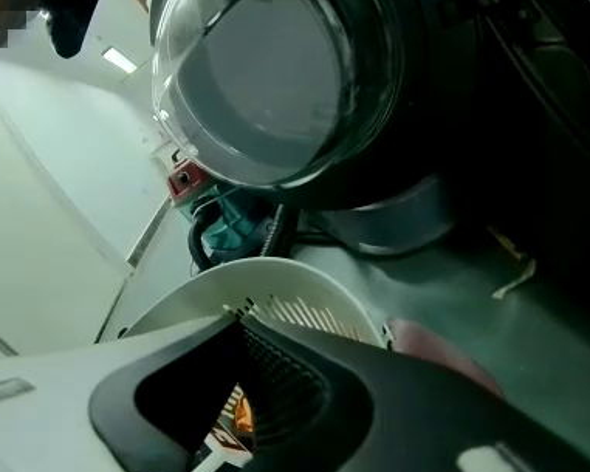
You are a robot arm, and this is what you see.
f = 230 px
Input: is the spot at 231,256 behind the spot at 389,223 depth-wise
Yes or no?
Output: Yes
Input: is the basket at pixel 264,287 behind the spot at 312,251 depth-wise
Yes or no?
Output: No
Input: is the spot at 381,243 behind the spot at 245,240 depth-wise
Yes or no?
Output: No
